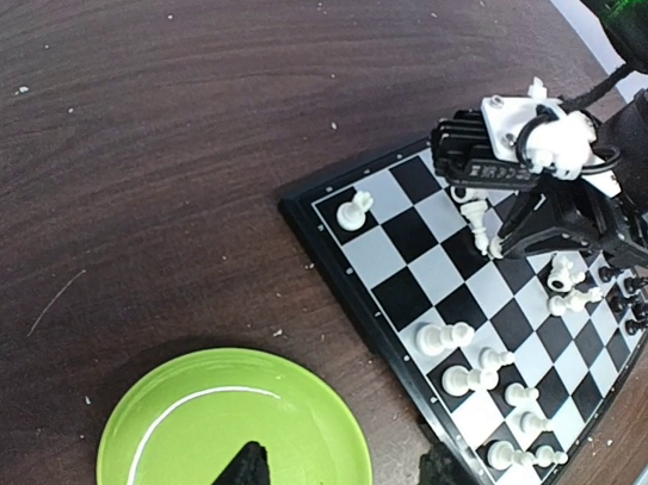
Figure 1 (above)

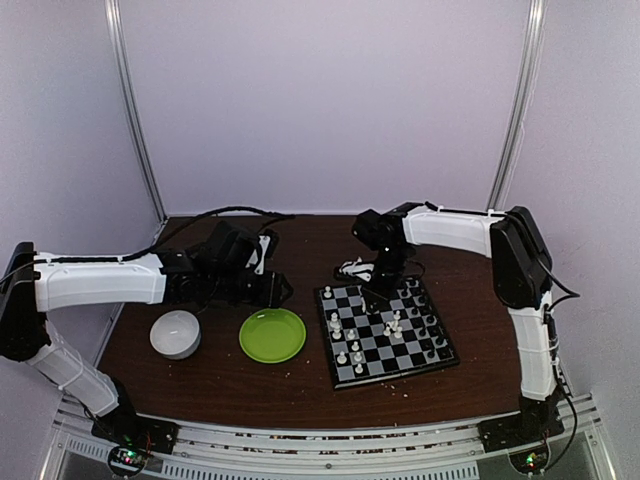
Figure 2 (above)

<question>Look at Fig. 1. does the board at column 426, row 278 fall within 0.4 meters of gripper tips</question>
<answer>yes</answer>
